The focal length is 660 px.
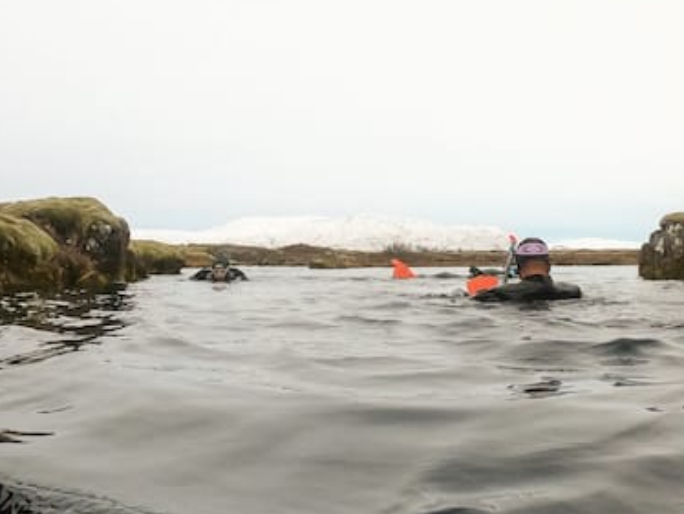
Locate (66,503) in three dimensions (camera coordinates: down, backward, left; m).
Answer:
(1.42, -3.82, 1.59)

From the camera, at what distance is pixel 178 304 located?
19.2m

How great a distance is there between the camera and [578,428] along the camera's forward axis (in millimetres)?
5808

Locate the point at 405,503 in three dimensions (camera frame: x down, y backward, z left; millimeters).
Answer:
(1481, -4076, -370)

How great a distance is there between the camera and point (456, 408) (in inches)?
260

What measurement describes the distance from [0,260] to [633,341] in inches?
722

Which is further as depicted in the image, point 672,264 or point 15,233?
point 672,264

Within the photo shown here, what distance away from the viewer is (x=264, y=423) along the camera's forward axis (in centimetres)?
599

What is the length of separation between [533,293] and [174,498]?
14715mm

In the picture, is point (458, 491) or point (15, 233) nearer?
point (458, 491)

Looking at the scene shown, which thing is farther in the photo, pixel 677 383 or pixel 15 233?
pixel 15 233

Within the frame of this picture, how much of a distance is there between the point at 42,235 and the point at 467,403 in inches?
826

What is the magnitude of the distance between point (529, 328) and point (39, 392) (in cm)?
944

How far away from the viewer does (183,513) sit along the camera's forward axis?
149 inches

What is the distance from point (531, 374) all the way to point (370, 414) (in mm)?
3064

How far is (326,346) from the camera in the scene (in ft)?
37.0

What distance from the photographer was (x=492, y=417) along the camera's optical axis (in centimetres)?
624

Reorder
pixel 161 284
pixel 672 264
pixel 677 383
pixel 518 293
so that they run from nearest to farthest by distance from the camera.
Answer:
1. pixel 677 383
2. pixel 518 293
3. pixel 161 284
4. pixel 672 264

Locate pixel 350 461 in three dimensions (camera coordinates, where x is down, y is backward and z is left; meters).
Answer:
(1.50, -4.95, -0.05)

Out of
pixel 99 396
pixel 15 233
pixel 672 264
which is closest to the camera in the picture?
pixel 99 396

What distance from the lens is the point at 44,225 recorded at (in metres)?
27.3

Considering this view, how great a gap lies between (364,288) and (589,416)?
1088 inches

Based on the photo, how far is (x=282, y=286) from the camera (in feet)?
112
